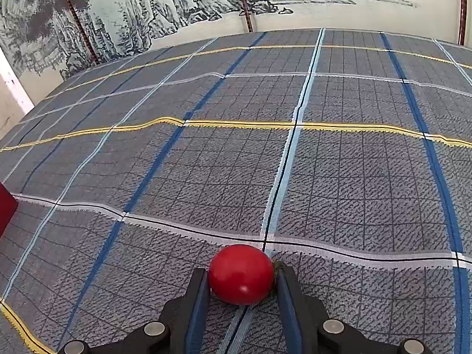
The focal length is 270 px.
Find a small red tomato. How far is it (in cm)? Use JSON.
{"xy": [240, 274], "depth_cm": 11.0}
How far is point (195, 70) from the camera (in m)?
0.346
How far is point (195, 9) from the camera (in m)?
0.522
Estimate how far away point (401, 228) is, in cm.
13.1
